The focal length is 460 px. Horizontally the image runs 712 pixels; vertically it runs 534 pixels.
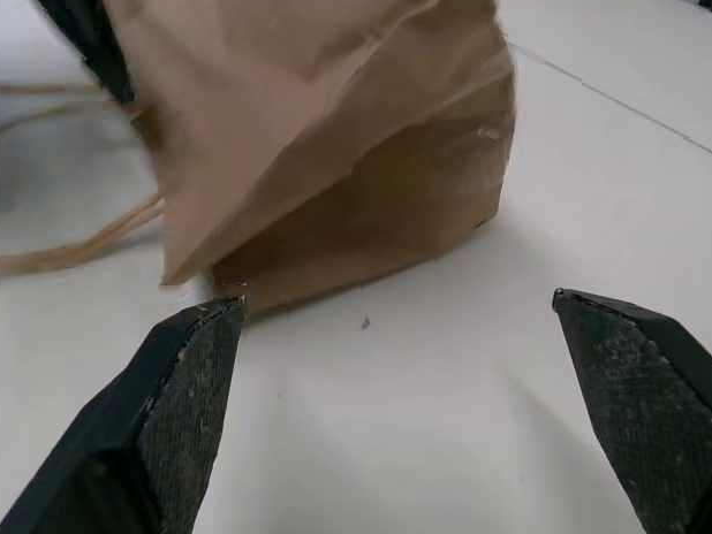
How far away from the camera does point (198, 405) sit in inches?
2.97

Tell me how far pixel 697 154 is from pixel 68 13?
29.6 centimetres

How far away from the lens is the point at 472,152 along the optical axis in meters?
0.150

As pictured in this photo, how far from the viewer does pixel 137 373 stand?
0.066m

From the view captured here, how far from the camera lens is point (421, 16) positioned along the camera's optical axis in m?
0.108

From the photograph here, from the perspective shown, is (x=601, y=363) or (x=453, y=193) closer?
(x=601, y=363)

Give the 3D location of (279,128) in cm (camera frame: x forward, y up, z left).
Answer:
(11.6, 3.5, 2.0)

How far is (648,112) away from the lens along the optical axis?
10.54 inches

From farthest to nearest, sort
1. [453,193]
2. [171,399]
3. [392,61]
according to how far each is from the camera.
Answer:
[453,193] → [392,61] → [171,399]

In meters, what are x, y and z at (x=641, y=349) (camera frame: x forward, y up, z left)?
(0.073, -0.013, -0.046)

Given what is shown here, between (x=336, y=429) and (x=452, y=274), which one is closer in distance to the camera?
(x=336, y=429)

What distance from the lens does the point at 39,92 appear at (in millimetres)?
248

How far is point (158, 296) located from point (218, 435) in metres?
0.094

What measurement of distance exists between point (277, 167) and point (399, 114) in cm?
3.5

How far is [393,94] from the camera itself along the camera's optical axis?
115mm

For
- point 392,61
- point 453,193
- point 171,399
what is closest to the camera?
point 171,399

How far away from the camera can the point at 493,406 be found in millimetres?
135

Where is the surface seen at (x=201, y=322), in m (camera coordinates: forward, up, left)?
(0.079, -0.010, 0.027)

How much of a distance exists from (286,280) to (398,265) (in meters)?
0.045

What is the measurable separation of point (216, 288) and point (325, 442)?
61mm

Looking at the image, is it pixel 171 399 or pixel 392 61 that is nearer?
pixel 171 399

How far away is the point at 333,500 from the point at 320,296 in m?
0.073

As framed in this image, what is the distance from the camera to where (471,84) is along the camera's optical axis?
0.126 meters
